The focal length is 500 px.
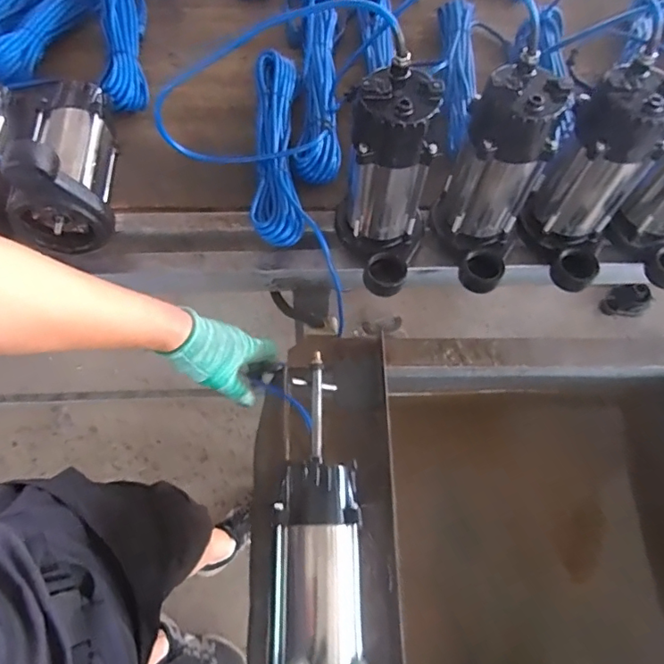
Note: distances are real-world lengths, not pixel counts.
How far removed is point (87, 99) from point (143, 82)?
0.138 metres

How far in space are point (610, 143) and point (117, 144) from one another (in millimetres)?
680

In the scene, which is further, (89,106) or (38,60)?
(38,60)

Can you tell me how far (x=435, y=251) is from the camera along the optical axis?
0.712 m

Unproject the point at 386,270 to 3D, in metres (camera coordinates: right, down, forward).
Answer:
(0.074, -0.082, 0.669)

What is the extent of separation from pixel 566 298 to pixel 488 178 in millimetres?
1054

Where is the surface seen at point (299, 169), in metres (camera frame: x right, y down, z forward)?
(-0.047, -0.237, 0.727)

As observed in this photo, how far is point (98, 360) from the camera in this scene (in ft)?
4.587

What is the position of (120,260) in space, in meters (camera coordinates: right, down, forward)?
(-0.289, -0.098, 0.683)

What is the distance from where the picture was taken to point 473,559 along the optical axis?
73.7cm

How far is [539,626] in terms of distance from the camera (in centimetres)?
67.5

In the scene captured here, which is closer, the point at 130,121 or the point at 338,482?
the point at 338,482

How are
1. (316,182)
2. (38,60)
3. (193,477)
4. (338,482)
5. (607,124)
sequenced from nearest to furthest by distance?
(338,482) → (607,124) → (316,182) → (38,60) → (193,477)

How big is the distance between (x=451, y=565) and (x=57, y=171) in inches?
29.40

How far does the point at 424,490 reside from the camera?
2.589 ft

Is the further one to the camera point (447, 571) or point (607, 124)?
point (447, 571)

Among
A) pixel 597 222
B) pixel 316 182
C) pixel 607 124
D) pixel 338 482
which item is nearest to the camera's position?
pixel 338 482

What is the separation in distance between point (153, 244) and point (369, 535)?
19.33 inches

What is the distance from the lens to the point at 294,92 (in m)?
0.793

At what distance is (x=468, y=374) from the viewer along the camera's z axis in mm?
663

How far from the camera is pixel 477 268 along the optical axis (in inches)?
25.92

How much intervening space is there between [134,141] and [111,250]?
0.671ft

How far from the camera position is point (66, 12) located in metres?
0.845
